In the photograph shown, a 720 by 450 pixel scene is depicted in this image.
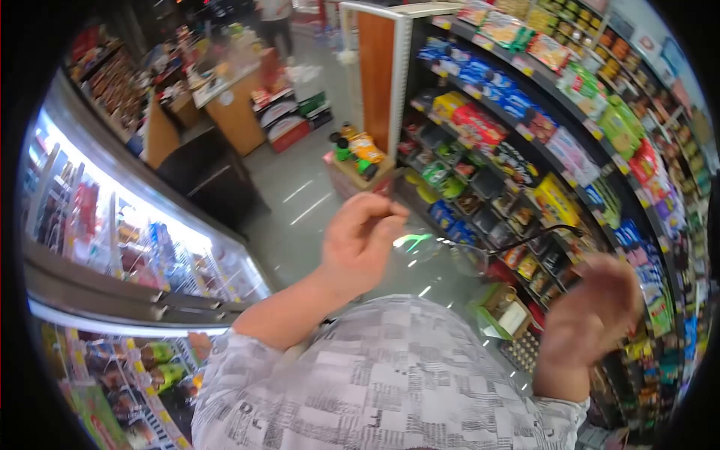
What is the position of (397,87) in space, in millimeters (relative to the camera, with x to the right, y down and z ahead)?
(92, -617, 885)

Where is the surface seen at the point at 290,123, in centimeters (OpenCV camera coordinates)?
(-78.3, -94.5, 185.0)

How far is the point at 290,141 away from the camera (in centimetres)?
204.5

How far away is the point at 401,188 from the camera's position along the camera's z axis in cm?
171.2

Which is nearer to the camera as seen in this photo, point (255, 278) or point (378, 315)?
point (378, 315)

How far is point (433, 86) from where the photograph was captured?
1.067 meters

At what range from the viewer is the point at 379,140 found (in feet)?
4.479

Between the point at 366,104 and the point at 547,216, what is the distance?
106.6cm

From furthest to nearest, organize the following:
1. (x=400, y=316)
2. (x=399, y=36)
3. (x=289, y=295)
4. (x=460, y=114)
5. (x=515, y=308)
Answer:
1. (x=515, y=308)
2. (x=460, y=114)
3. (x=399, y=36)
4. (x=400, y=316)
5. (x=289, y=295)

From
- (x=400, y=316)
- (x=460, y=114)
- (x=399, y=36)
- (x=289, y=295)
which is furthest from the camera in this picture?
(x=460, y=114)

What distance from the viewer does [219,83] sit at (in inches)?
49.98

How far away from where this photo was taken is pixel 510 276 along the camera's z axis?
1.296m

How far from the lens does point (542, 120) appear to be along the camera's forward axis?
571mm

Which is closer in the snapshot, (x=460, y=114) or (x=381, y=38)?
(x=381, y=38)

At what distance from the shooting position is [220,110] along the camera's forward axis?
1.391 m

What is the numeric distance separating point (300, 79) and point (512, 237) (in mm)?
1954

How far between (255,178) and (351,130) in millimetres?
1308

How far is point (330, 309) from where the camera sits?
296 millimetres

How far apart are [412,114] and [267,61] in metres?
1.294

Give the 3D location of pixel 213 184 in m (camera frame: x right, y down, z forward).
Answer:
(-1.157, -0.300, 1.323)

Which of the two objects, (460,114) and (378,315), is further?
(460,114)

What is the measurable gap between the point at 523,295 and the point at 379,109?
1.366 meters

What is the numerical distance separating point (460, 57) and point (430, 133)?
0.469 meters
